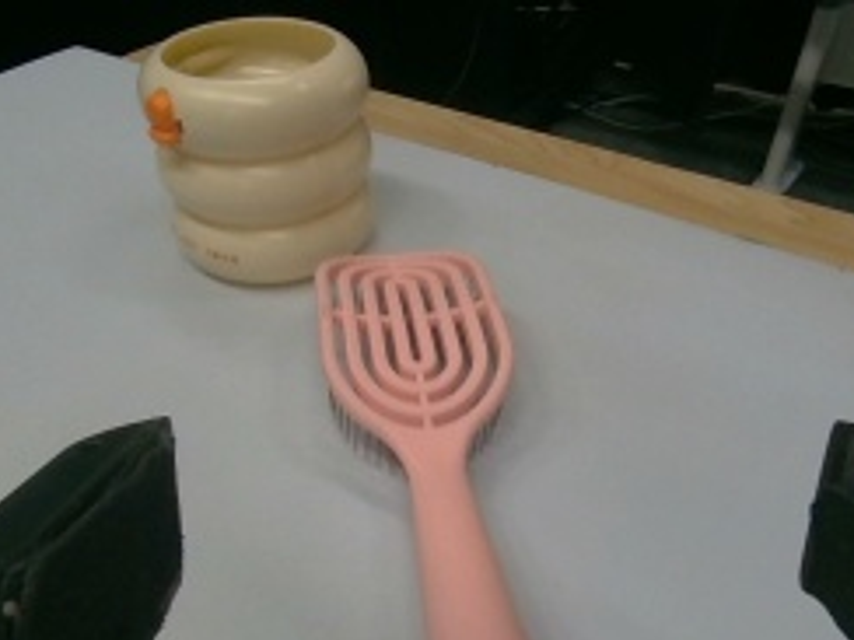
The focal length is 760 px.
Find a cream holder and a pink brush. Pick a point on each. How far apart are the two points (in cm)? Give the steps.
Cream holder: at (253, 82), depth ~ 31.0 cm
Pink brush: at (414, 333), depth ~ 30.3 cm
Gap across the image ~ 12.3 cm
Depth gap = 31.0 - 30.3 = 0.7 cm
Distance = sqrt(gap across the image**2 + depth gap**2) = sqrt(12.3**2 + 0.7**2) = 12.3 cm
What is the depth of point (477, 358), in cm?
28.6
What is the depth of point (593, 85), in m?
1.999
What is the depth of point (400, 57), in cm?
161.2
